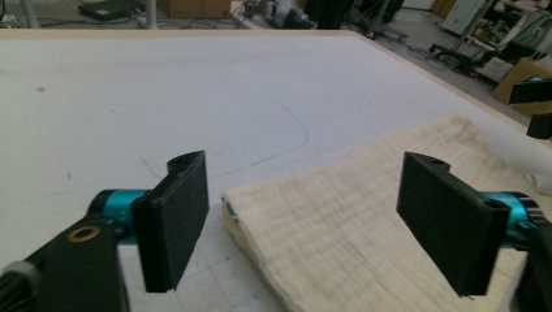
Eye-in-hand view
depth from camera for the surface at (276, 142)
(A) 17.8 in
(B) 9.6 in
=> (B) 9.6 in
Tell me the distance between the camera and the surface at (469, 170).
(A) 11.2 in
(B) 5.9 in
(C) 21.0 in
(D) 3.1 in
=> (A) 11.2 in
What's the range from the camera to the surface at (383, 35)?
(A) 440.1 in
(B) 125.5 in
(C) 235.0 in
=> (B) 125.5 in
